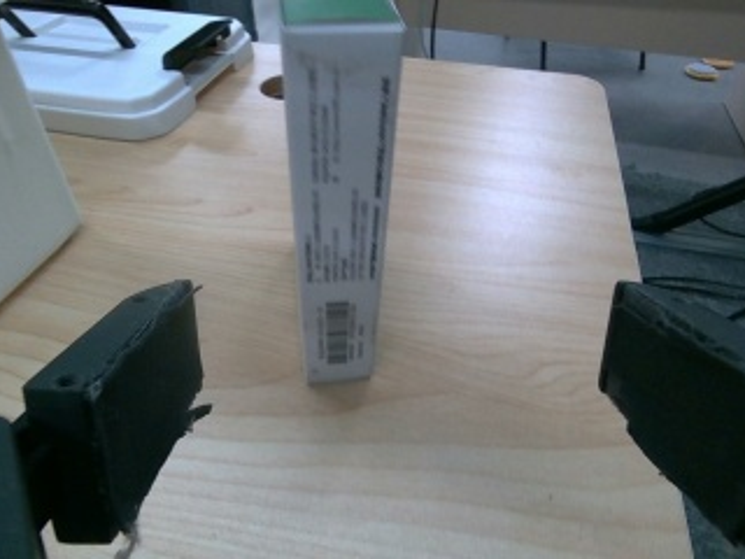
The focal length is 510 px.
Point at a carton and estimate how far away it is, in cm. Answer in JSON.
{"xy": [341, 36], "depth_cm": 11.5}
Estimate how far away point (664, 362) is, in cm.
7.7
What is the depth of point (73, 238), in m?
0.28
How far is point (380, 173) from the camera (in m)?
0.14
